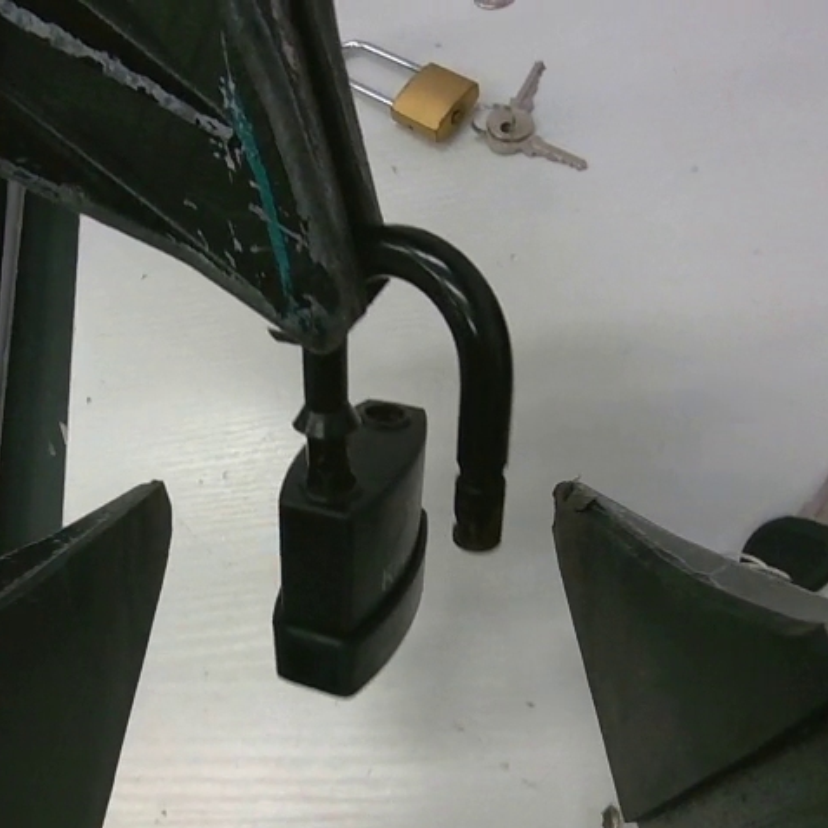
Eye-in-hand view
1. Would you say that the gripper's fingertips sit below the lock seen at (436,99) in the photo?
Yes.
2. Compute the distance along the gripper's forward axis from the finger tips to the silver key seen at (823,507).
3.6 centimetres.
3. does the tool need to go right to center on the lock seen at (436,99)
Yes.
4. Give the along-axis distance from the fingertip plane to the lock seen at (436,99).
20.1 centimetres.
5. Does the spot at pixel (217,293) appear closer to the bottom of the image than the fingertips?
No.
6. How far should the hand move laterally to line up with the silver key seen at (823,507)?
Right by 15.3 centimetres.
